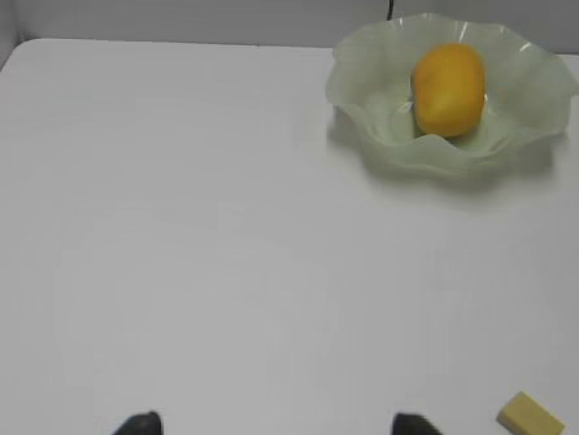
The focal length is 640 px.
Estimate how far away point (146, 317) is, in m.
0.446
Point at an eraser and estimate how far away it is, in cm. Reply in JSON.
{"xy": [523, 416], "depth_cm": 38.4}
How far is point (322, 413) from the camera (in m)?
0.396
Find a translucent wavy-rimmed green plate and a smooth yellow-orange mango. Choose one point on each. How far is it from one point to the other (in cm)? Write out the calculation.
Translucent wavy-rimmed green plate: at (532, 87), depth: about 57.5 cm
Smooth yellow-orange mango: at (448, 78), depth: about 55.3 cm
Difference in the image plane: about 8.2 cm
Depth difference = 57.5 - 55.3 = 2.2 cm
Total distance = sqrt(difference in the image plane^2 + depth difference^2) = sqrt(8.2^2 + 2.2^2) = 8.5 cm
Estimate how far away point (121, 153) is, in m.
0.569
